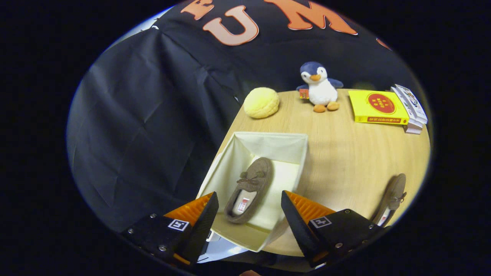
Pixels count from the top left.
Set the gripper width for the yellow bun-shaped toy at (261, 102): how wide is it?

Somewhere near 15.0 centimetres.

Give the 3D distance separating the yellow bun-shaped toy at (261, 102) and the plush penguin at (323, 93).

About 24.6 centimetres apart.

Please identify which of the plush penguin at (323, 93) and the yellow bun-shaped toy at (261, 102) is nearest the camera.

That's the plush penguin.

